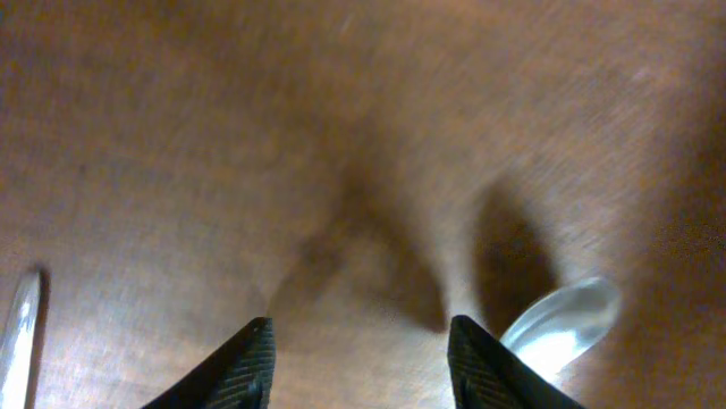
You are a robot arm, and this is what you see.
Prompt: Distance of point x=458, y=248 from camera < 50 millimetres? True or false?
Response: False

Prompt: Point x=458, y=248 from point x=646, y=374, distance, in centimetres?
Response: Looks like 7.2 centimetres.

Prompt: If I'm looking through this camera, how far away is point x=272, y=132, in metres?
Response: 0.090 metres from the camera.

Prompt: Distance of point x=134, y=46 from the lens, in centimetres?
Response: Looks like 8.5 centimetres.

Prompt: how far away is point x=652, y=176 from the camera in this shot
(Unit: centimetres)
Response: 9.7 centimetres from the camera.

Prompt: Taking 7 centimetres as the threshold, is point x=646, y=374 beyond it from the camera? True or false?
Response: True

